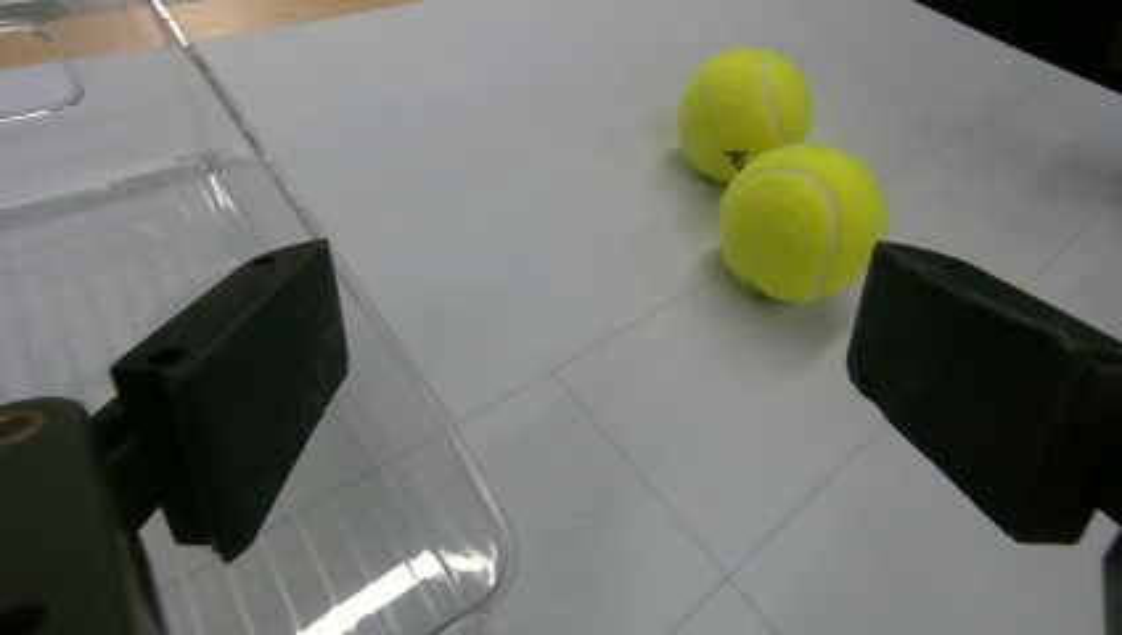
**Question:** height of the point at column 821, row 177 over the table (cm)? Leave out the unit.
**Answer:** 6.2

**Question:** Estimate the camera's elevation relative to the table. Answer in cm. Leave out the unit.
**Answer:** 18.1

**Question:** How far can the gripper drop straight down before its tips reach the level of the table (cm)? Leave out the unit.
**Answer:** 10.2

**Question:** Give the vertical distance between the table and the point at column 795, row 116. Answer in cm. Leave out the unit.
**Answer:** 4.9

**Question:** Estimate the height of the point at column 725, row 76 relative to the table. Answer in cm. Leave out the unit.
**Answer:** 5.6

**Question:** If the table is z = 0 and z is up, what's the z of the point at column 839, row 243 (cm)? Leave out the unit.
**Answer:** 4.8

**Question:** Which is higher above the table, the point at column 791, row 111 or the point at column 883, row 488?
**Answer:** point at column 791, row 111

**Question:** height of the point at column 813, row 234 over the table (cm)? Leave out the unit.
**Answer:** 4.9

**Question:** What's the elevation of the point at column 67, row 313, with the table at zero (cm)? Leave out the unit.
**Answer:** 0.0

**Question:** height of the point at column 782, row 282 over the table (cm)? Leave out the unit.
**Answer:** 2.5

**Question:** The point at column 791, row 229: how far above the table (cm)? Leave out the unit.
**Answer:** 4.7

